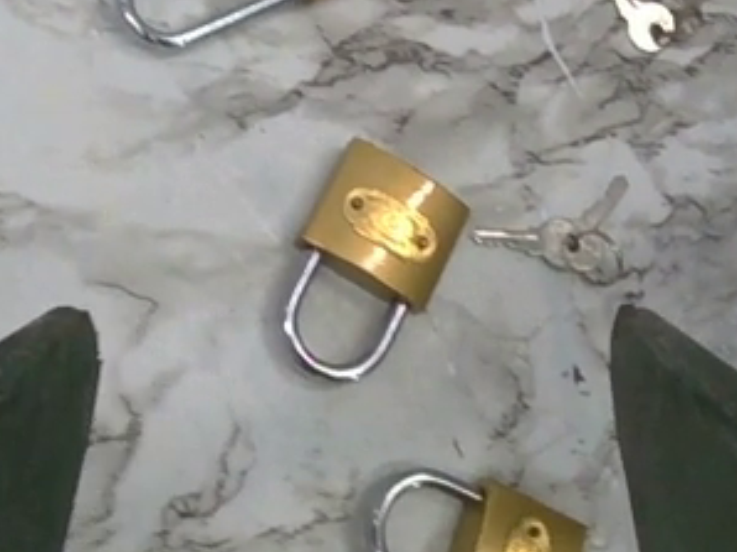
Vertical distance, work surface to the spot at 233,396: 0 millimetres.
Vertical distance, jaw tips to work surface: 115 millimetres.
